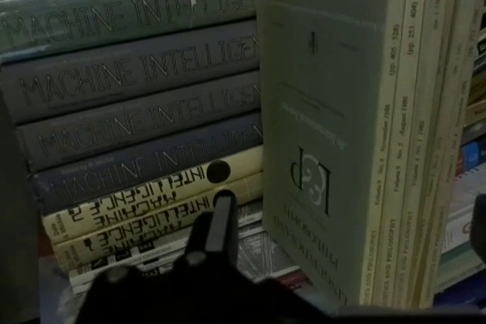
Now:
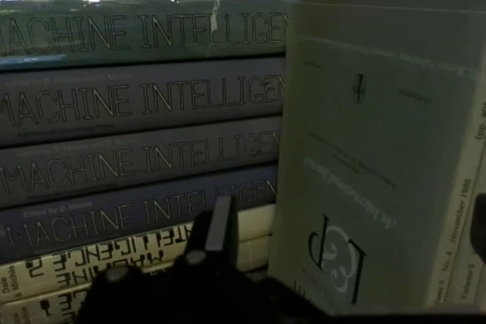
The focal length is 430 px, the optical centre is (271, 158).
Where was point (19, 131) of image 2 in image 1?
[49, 106]
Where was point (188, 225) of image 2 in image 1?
[193, 171]
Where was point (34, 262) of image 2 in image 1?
[74, 209]
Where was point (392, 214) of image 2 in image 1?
[343, 137]
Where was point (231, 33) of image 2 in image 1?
[208, 5]
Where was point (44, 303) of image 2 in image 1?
[87, 241]
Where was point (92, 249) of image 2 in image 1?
[118, 195]
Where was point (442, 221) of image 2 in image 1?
[373, 137]
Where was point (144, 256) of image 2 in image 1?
[161, 197]
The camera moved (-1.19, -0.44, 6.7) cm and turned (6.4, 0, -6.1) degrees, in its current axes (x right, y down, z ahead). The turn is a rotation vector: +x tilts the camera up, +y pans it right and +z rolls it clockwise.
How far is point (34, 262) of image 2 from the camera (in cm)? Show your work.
Same point in image 1: (74, 209)
Lens distortion: small
Corrected for the turn = (74, 209) rotated by (-6.4, 0, 6.1) degrees = (64, 237)
Disparity in x = 64 - 34 = 30 px
Pixels from centre = 64 - 271 = -207 px
Depth = (focal length · move right - pixels from centre · move ahead) / disparity = (430 · (-1.19) - (-207) · 6.7) / 30 = (-511.7 - (-1386.9)) / 30 = 875.2 / 30 = 29.2 cm
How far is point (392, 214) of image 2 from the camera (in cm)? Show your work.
Same point in image 1: (343, 137)
Lens distortion: small
Corrected for the turn = (343, 137) rotated by (-6.4, 0, 6.1) degrees = (342, 193)
Disparity in x = 342 - 392 = -50 px
Pixels from centre = 342 - 271 = 71 px
Depth = (focal length · move right - pixels from centre · move ahead) / disparity = (430 · (-1.19) - 71 · 6.7) / (-50) = (-511.7 - 475.7) / (-50) = -987.4 / (-50) = 19.7 cm
